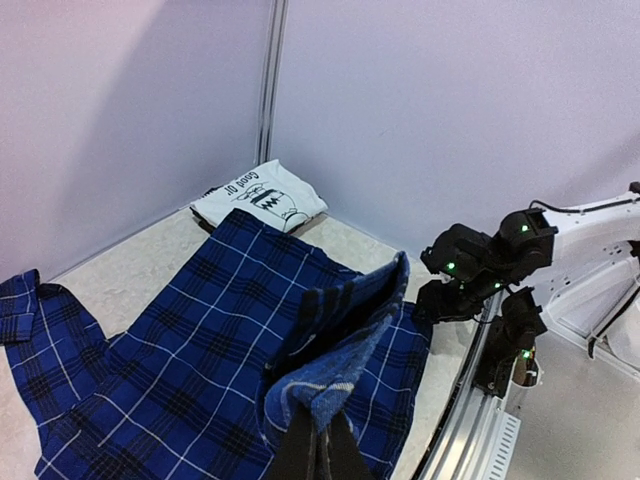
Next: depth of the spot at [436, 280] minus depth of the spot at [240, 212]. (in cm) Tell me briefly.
-14.1 cm.
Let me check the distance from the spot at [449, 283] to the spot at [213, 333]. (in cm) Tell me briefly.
Straight line: 38.7 cm.
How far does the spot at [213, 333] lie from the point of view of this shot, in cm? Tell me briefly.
It's 52.4 cm away.
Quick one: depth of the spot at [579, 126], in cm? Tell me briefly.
49.1 cm, roughly.
